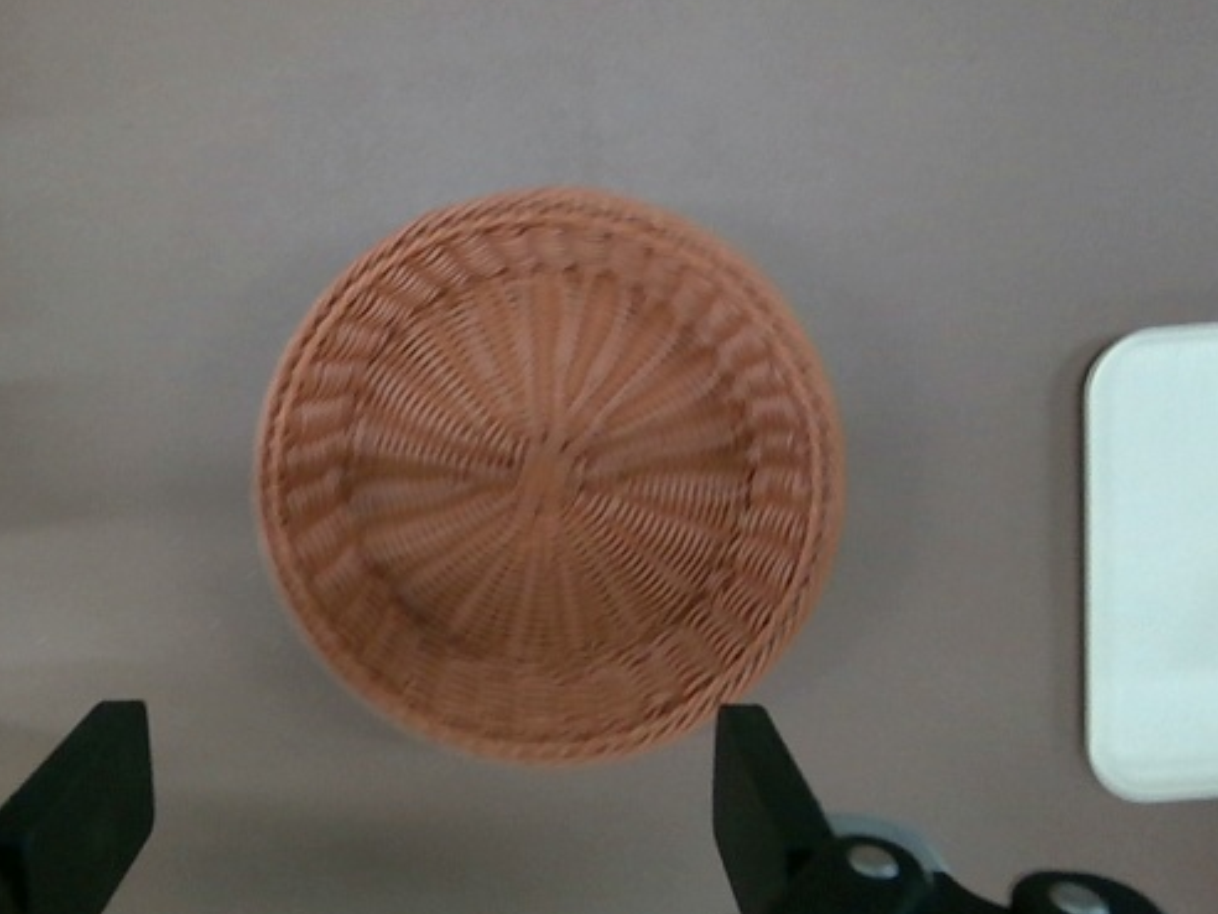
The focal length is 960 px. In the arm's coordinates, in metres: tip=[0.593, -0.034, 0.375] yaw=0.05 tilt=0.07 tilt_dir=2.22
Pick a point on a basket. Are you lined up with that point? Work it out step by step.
Basket: at (550, 434)
Where the gripper would land: (512, 436)
Error right in the picture ≈ 0.020 m
Error up in the picture ≈ 0.001 m
Picture right, in the arm's axes = (cos(yaw), sin(yaw)) = (cos(0.05), sin(0.05)) = (0.999, 0.050)
Picture up, in the arm's axes = (-sin(yaw), cos(yaw)) = (-0.050, 0.999)
Move = error right * picture right + error up * picture up = 0.020 * (0.999, 0.050) + 0.001 * (-0.050, 0.999) = (0.020, 0.002) m
New position = tip + move = (0.593, -0.034) + (0.020, 0.002) = (0.613, -0.032) m
Distance to move = sqrt(0.020^2 + 0.002^2) = 0.02010 m
Lined up (within 0.02 m)? 0.02010 >= 0.02, so no
